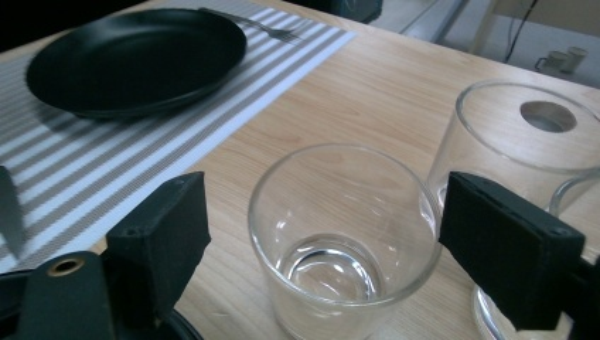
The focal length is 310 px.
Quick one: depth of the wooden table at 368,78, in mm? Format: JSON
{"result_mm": 332}
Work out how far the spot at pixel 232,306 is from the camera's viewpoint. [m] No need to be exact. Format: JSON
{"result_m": 0.17}
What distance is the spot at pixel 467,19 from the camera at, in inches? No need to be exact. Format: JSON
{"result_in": 79}
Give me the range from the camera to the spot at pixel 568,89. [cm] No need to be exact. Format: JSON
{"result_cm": 32}
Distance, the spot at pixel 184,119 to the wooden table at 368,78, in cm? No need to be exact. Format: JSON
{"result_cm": 19}
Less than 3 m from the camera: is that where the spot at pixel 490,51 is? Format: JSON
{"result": true}
